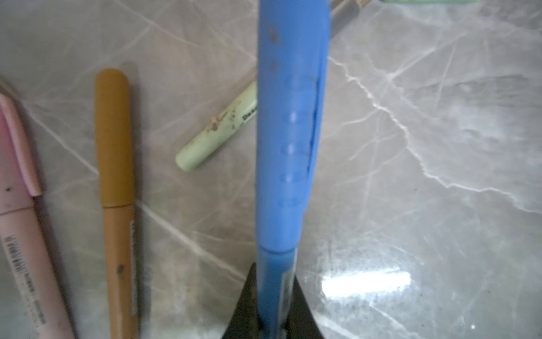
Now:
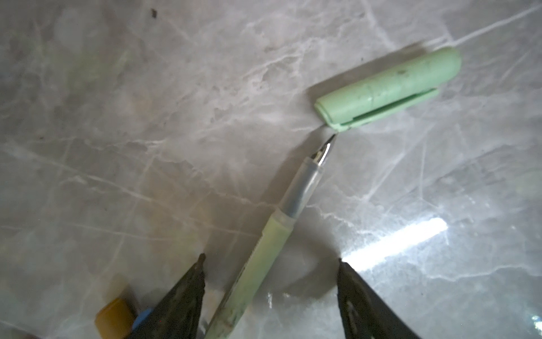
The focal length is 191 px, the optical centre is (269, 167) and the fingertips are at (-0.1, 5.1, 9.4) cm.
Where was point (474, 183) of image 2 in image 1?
[488, 100]
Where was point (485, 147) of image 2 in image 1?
[504, 71]
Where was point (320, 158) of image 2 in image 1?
[362, 5]
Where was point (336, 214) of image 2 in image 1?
[360, 81]
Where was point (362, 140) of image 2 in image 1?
[403, 21]
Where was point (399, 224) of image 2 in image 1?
[413, 112]
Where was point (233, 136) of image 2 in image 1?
out of view
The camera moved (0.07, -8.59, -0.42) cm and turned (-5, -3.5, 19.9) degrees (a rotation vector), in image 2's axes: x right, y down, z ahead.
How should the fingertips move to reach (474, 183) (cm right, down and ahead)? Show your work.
Match in image 1: (488, 100)
Lens distortion: small
With the camera's turn undone = (488, 100) rotated by (5, 3.5, -19.9) degrees = (486, -9)
Disparity in y = -9 - 183 = -192 px
Pixels from centre = -9 - 167 = -176 px
Depth = (focal length · move down - pixels from centre · move ahead) / disparity = (191 · (-8.59) - (-176) · (-0.42)) / (-192) = (-1640.69 - 73.92) / (-192) = -1714.61 / (-192) = 8.9 cm
Right of the camera = (x - centre x) · depth / focal length = (474 - 269) · 8.9 / 191 = 9.6 cm
Down from the camera = (y - centre y) · depth / focal length = (183 - 167) · 8.9 / 191 = 0.7 cm
From the fingertips = (right, down, depth) - fingertips = (9.6, 0.7, 8.9) - (-0.1, 5.1, 9.4) = (9.7, -4.4, -0.5) cm
Would the fingertips close on that exact spot? no
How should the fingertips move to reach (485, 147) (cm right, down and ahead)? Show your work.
Match in image 1: (504, 71)
Lens distortion: small
With the camera's turn undone = (504, 71) rotated by (5, 3.5, -19.9) degrees = (496, -50)
Disparity in y = -50 - 147 = -197 px
Pixels from centre = -50 - 167 = -217 px
Depth = (focal length · move down - pixels from centre · move ahead) / disparity = (191 · (-8.59) - (-217) · (-0.42)) / (-197) = (-1640.69 - 91.14) / (-197) = -1731.83 / (-197) = 8.8 cm
Right of the camera = (x - centre x) · depth / focal length = (485 - 269) · 8.8 / 191 = 10.0 cm
Down from the camera = (y - centre y) · depth / focal length = (147 - 167) · 8.8 / 191 = -0.9 cm
From the fingertips = (right, down, depth) - fingertips = (10.0, -0.9, 8.8) - (-0.1, 5.1, 9.4) = (10.1, -6.0, -0.6) cm
Would the fingertips close on that exact spot? no
